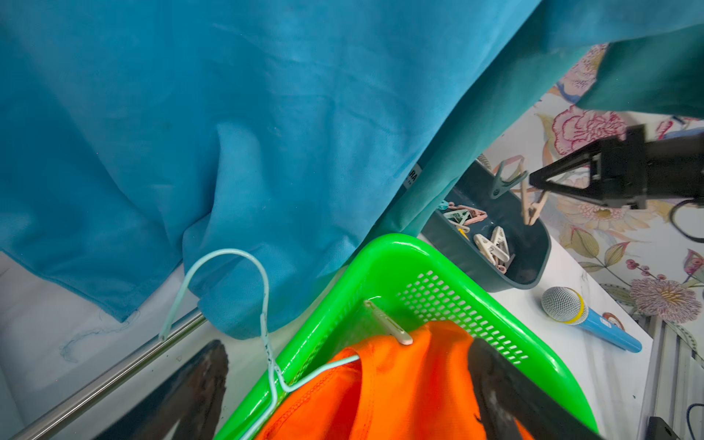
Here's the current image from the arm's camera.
- Judging by the photo, are the gripper fingertips left of the orange t-shirt at (399, 395) or right of it?
- Left.
- is the claw on the right of the dark bin at (529, 239)? Yes or no?
- No.
- Quick one: down or up in the image to get the gripper clear of the orange t-shirt at (399, 395)?
- Up.
